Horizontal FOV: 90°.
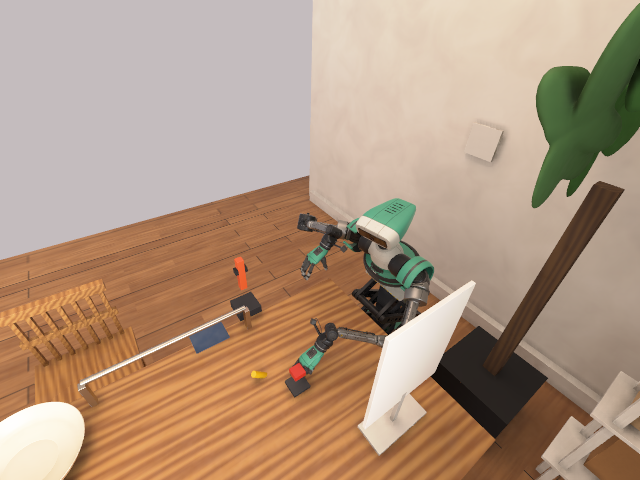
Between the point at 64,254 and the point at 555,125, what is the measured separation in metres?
3.819

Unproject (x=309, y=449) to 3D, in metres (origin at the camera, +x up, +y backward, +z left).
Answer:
(-0.761, -1.159, 0.038)

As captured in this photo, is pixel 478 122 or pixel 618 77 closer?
pixel 618 77

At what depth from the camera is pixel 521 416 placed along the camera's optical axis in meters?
2.007

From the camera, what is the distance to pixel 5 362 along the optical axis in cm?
216.6

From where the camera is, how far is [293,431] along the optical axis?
3.955 feet

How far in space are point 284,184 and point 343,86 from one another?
171.3cm

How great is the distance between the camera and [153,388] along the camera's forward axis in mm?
1316

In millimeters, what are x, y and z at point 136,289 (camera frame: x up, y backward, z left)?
(-425, -2739, 1576)

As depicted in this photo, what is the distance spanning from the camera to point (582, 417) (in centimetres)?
201.6

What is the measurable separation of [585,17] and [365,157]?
1.764 m

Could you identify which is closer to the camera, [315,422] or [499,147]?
[315,422]

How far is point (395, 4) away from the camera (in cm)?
226.7

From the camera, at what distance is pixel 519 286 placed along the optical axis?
2198mm

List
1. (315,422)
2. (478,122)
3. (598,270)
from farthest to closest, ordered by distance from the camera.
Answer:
1. (478,122)
2. (598,270)
3. (315,422)

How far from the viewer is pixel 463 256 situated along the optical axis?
2.495m

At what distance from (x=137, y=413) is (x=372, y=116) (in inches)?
103.24

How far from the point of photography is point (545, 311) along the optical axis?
210.7 cm

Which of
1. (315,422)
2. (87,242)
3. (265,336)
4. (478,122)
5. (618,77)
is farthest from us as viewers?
(87,242)

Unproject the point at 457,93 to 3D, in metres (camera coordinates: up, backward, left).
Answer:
(0.970, -2.112, -0.910)

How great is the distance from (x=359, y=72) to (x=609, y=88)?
228.9 cm

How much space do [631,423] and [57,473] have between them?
6.506 feet
